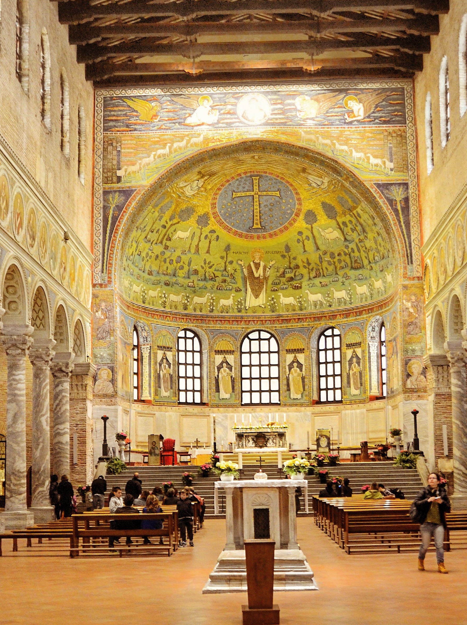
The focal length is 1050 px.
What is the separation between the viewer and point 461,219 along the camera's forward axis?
32.3 metres

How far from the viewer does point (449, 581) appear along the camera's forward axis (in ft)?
47.4

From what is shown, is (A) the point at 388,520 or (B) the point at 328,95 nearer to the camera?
(A) the point at 388,520

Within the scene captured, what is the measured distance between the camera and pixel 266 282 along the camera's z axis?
48.4 metres

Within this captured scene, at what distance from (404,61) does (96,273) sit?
14216 mm

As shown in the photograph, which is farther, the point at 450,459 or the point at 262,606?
the point at 450,459

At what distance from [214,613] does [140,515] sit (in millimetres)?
9351

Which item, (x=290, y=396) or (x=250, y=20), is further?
(x=290, y=396)

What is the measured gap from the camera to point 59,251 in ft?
112

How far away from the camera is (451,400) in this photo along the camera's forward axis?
3778cm

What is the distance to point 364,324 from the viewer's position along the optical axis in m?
45.9

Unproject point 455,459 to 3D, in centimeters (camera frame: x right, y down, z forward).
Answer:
(728, 481, 3455)

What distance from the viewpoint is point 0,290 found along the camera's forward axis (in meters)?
25.5

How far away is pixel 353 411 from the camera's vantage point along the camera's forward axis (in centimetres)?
4597

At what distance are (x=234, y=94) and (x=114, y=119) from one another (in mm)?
4742

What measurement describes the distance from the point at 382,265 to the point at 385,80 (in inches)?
307

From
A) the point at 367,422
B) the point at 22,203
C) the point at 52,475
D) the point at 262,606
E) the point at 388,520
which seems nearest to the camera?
the point at 262,606

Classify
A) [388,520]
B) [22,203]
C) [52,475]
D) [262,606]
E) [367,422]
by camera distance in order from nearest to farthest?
1. [262,606]
2. [388,520]
3. [22,203]
4. [52,475]
5. [367,422]

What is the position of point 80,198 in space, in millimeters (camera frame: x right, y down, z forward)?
(-5519, -4135, 38054)

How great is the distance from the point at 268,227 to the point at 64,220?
13.8 metres

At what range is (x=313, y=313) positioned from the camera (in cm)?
4818

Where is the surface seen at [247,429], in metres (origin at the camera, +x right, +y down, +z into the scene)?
(0.61, 4.94, 44.71)

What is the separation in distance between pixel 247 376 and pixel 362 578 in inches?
1341
